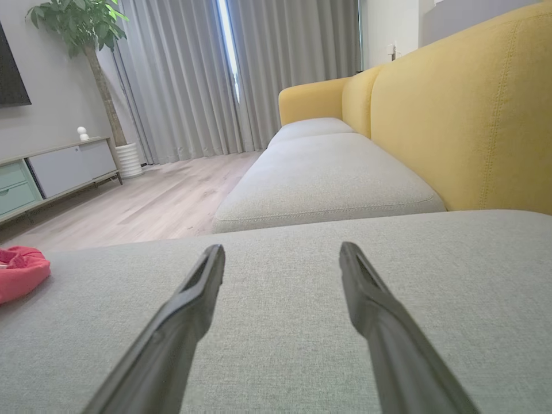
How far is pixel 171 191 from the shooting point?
2421mm

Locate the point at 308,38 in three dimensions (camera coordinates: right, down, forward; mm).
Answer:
(376, -1943, 3404)

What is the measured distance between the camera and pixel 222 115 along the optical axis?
3.779 metres

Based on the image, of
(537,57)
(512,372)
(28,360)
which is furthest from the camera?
(537,57)

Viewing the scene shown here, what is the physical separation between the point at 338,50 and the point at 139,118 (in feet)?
8.772

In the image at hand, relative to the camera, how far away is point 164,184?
107.25 inches

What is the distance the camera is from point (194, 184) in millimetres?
2541

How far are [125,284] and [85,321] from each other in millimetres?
67

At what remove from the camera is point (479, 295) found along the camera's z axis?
0.256 m

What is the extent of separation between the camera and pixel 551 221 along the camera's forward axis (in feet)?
1.322

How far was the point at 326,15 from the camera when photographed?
331.7cm

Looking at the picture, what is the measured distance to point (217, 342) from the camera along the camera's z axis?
0.800ft

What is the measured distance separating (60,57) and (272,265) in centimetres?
365.3

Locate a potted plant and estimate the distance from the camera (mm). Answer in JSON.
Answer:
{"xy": [100, 75], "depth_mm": 3072}

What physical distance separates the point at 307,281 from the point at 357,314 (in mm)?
232

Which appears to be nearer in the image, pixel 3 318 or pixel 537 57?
pixel 3 318

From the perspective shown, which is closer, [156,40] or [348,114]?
[348,114]

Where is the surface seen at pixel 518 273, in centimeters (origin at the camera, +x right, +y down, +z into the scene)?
(25.1, 6.8, 27.9)
